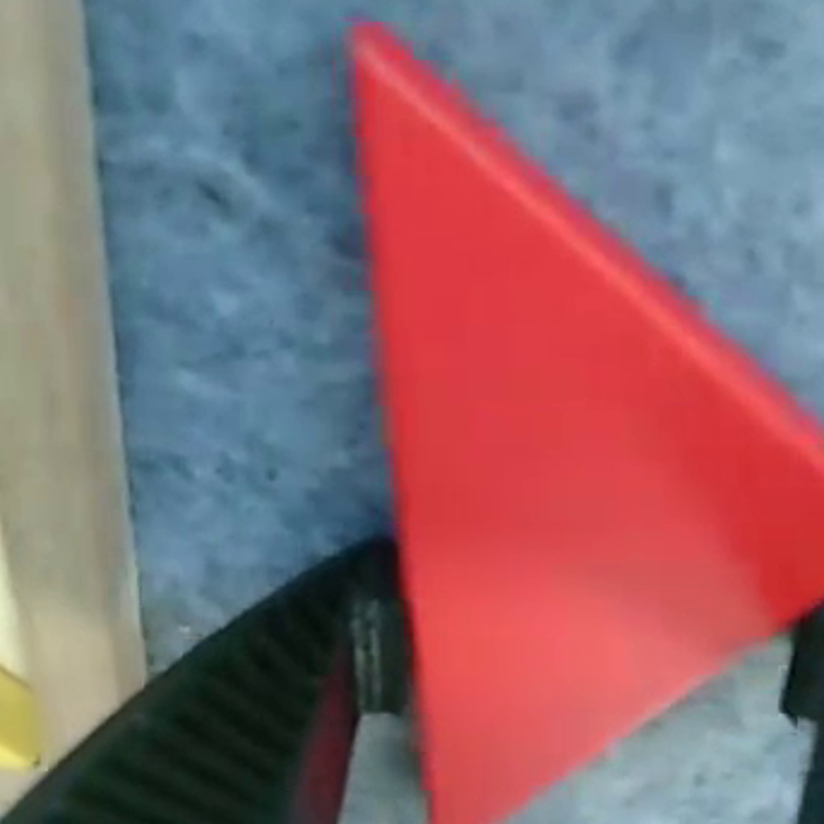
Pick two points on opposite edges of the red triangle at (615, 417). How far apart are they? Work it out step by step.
Real size ≈ 3.6 cm
Opposite edges: (389, 441), (791, 400)
Size in the image = sqrt((791 - 389)^2 + (441 - 400)^2) = 404 px
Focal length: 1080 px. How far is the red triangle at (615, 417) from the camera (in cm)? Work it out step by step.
Distance = focal length * real size / size in the image = 1080 * 3.6 / 404 = 9.6 cm
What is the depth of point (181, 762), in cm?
8.6
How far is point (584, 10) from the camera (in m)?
0.084
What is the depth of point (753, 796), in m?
0.133
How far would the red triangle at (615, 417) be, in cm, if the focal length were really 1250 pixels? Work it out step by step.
Distance = focal length * real size / size in the image = 1250 * 3.6 / 404 = 11.1 cm
